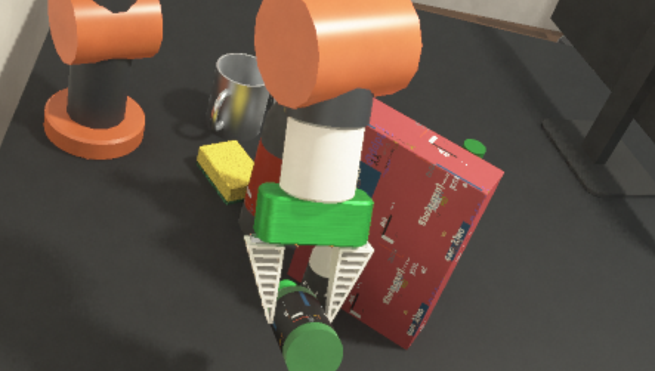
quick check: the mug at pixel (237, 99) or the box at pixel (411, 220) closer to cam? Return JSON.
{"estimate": "box"}
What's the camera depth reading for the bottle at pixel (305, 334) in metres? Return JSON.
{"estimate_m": 0.77}
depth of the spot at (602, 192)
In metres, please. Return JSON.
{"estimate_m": 1.46}
